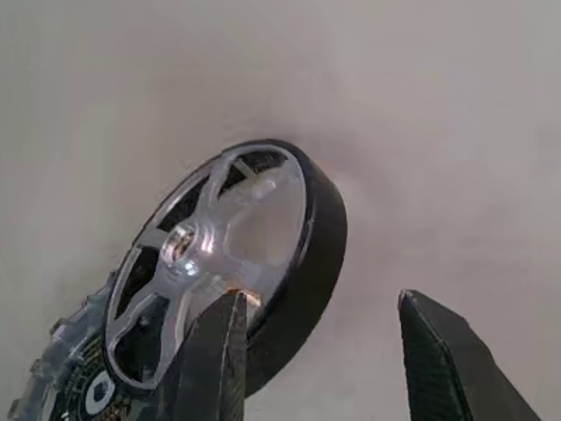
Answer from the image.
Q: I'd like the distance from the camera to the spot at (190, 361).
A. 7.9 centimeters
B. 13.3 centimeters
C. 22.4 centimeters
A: A
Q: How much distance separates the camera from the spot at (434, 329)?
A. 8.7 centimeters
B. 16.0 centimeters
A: A
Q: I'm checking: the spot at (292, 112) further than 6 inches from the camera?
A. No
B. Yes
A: B
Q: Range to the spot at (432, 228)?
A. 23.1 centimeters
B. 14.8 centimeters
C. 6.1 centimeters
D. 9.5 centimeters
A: B
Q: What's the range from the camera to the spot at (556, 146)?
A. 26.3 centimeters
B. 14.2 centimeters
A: B
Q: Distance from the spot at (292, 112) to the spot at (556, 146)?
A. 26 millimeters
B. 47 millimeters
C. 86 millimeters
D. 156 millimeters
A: C
